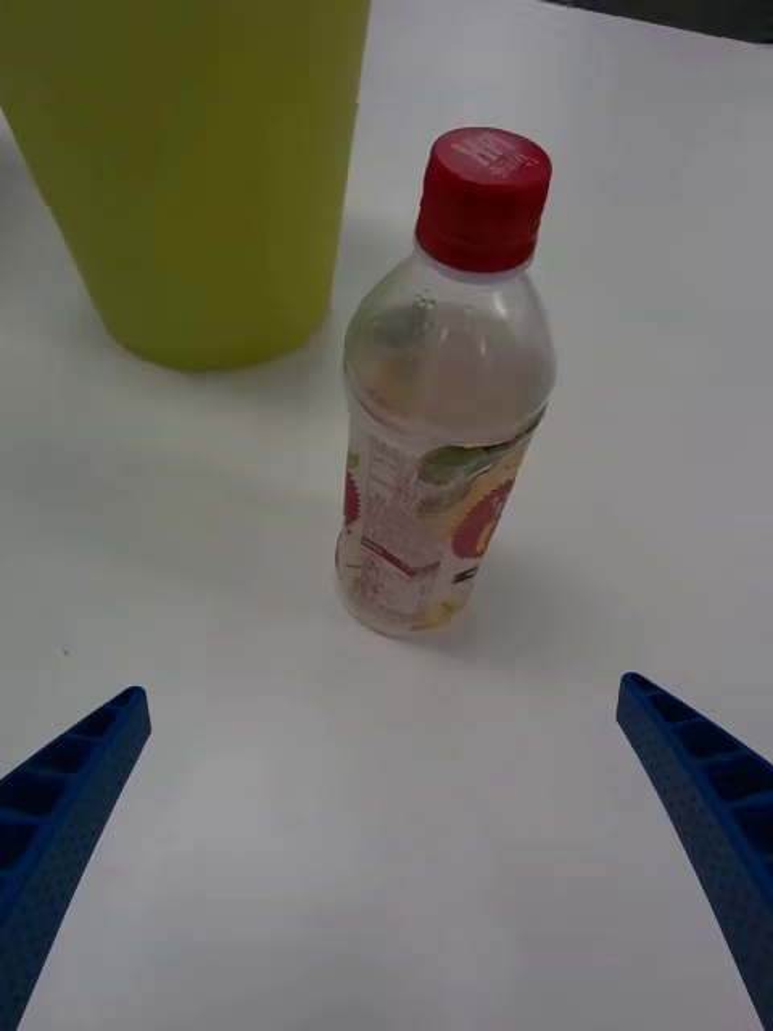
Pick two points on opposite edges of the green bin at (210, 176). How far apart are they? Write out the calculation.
Actual size ≈ 15.6 cm
Edge pixels: (36, 186), (345, 186)
Size in the image = 345 − 36 = 309 px
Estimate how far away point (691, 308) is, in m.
0.445
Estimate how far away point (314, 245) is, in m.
0.351
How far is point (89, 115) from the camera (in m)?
0.253
